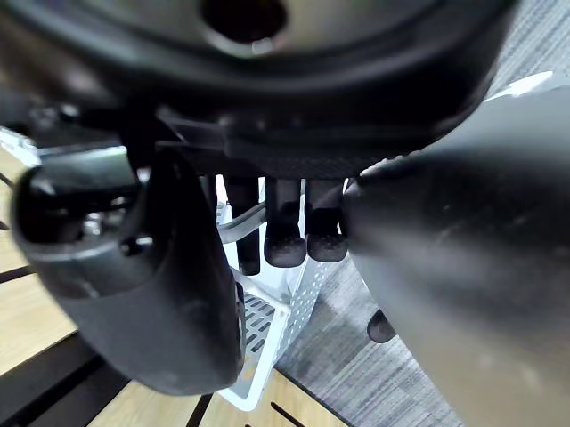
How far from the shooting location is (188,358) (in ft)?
0.267

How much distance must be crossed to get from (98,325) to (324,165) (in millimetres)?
67

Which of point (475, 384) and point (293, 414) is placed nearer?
point (475, 384)

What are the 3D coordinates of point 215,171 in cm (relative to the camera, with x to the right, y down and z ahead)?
(-2.0, -1.3, 7.3)

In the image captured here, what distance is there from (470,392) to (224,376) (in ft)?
0.257

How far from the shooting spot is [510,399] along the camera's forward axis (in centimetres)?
5.4

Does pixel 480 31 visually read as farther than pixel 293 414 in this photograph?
No

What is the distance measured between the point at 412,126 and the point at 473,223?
0.027 metres

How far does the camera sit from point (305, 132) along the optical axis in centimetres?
5.5

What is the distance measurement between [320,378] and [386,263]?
0.715 m

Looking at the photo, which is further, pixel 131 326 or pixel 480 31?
pixel 131 326

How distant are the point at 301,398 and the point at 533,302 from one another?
62.4cm

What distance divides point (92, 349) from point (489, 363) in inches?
17.73

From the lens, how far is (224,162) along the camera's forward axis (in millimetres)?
68

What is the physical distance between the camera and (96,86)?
44mm

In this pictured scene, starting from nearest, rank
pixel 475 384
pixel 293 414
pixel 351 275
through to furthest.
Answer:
1. pixel 475 384
2. pixel 293 414
3. pixel 351 275

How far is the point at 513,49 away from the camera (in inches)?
20.94

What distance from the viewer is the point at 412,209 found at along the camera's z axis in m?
0.081

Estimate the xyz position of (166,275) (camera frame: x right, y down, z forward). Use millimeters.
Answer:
(-27, 13, 60)

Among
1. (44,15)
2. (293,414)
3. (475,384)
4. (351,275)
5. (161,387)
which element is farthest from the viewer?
(351,275)

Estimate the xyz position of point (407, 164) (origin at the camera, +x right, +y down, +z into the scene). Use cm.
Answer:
(4.0, -1.9, 9.1)

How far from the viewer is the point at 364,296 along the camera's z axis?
2.184ft

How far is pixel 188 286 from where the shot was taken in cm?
6.7
